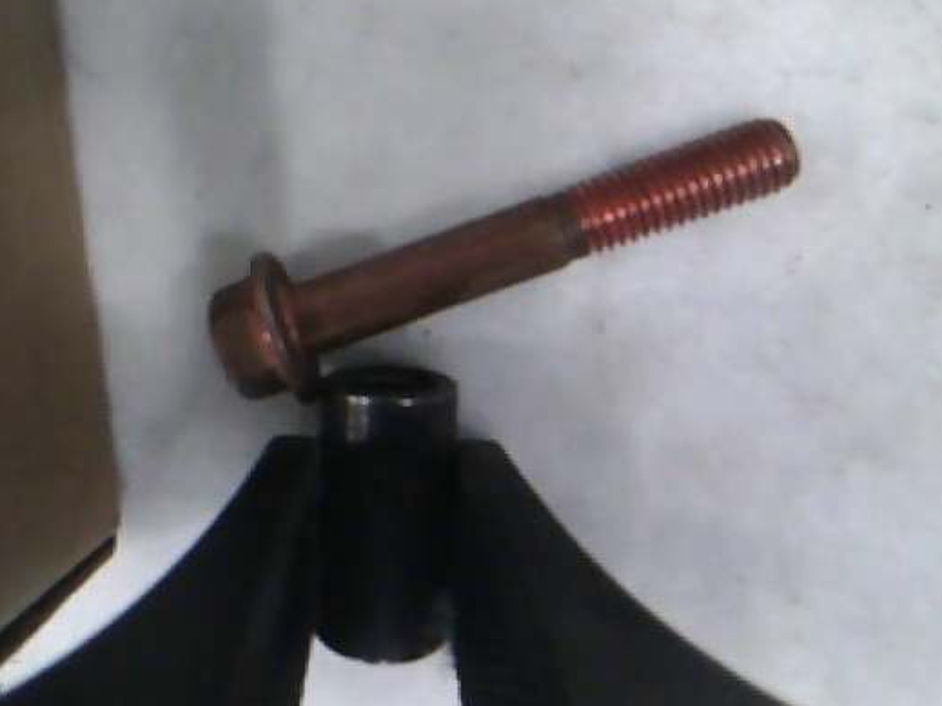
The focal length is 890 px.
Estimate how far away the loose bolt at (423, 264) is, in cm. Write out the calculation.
Physical span ≈ 7.5 cm
Endpoints: (219, 355), (754, 119)
Apparent span = √((754 − 219)² + (355 − 119)²) = 585 px
Distance from the camera = focal length × physical span ÷ apparent span = 890 × 7.5 ÷ 585 = 11.4 cm
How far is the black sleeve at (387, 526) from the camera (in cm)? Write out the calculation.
Physical span ≈ 3.6 cm
Endpoints: (387, 365), (387, 661)
Apparent span = 661 − 365 = 296 px
Distance from the camera = focal length × physical span ÷ apparent span = 890 × 3.6 ÷ 296 = 10.8 cm
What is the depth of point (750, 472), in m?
0.120
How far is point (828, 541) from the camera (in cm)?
12.0
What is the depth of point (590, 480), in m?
0.123
